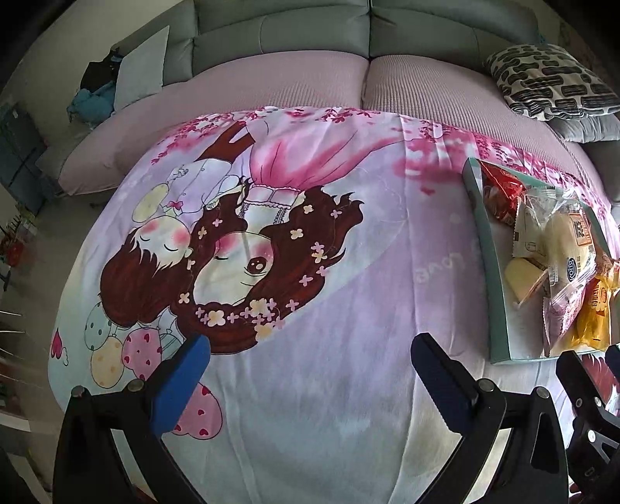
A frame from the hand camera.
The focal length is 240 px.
Measured point to point, the surface at 475,138 and the surface at 350,108 are 8.3 inches apart.
In this image, the depth of the surface at 475,138 is roughly 10.6 inches.
Of the pair the surface at 453,344 and the surface at 241,186, the one farther out is the surface at 241,186.
Of the surface at 363,257 and the surface at 350,108, the more remote from the camera is the surface at 350,108.
The photo places the surface at 256,466 at a depth of 5.4 inches.
The range from the camera to the surface at 273,115 is 13.2 inches.
